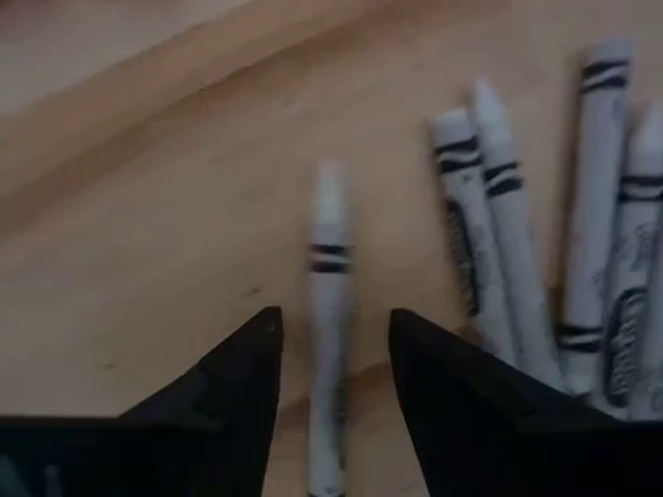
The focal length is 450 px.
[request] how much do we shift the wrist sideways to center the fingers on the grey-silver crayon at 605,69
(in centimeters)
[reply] right by 6.1 cm
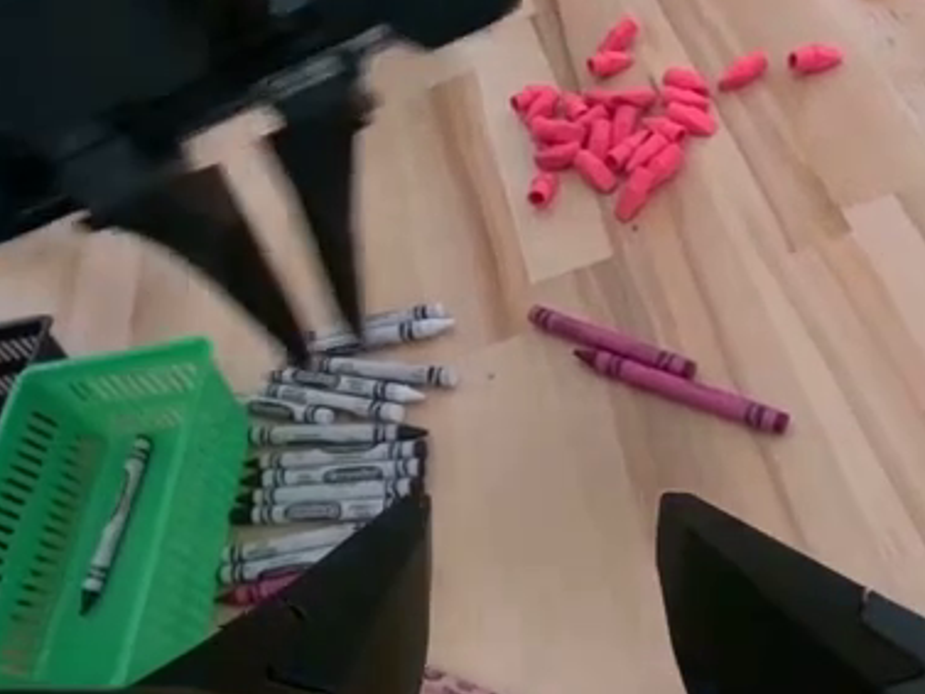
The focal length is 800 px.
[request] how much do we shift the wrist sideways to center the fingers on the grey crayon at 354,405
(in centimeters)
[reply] left by 6.7 cm
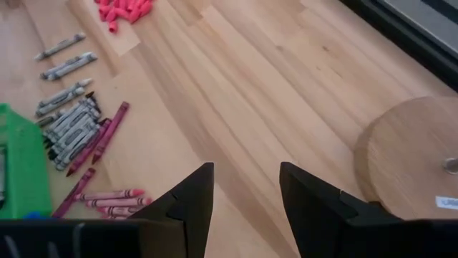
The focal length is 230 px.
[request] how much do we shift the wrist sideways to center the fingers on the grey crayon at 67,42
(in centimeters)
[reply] left by 27.0 cm
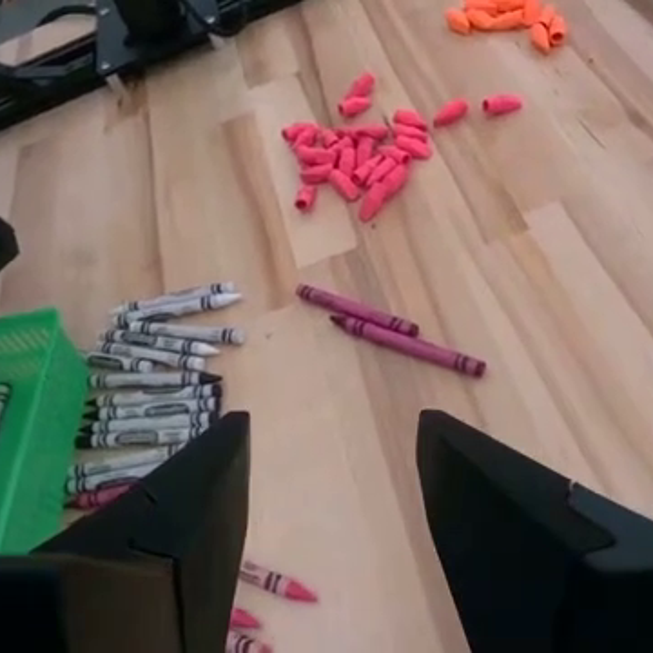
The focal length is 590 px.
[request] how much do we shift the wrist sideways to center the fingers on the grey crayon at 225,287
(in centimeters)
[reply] left by 4.8 cm
